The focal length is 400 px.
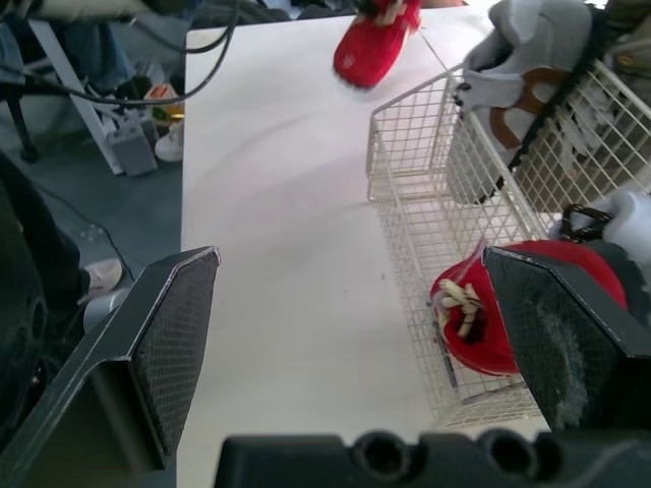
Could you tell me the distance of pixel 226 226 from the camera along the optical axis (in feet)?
1.31

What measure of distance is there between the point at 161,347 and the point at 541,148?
1.086ft

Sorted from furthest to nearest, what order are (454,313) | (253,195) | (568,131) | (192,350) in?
(253,195) > (568,131) > (454,313) > (192,350)

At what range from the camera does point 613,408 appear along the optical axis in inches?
2.38

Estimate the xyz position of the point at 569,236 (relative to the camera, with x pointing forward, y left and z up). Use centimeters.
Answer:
(21.0, -13.2, 0.2)

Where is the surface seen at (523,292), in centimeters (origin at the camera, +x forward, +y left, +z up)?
(8.5, -4.3, -1.1)

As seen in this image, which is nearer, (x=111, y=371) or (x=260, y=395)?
(x=111, y=371)

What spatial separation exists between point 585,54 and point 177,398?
1.010 feet

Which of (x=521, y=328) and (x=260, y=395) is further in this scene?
(x=260, y=395)

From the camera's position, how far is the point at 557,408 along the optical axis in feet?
0.24

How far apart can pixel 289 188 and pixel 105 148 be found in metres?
1.03

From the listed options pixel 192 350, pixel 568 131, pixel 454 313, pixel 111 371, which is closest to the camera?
pixel 111 371

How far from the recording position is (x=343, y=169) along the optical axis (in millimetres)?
442

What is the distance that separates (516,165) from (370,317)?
6.84 inches

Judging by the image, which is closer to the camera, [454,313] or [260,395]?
[454,313]

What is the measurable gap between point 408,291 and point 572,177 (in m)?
0.16

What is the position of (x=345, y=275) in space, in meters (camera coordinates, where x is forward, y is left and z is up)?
(0.357, -0.020, -0.031)

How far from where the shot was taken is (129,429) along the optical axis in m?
0.06

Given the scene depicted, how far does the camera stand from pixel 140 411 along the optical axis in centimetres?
6.3

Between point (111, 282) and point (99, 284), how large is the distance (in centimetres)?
3.2

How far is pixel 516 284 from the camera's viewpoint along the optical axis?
0.09 meters

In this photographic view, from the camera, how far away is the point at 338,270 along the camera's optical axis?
0.36 m

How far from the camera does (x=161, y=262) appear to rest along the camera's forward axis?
77 millimetres
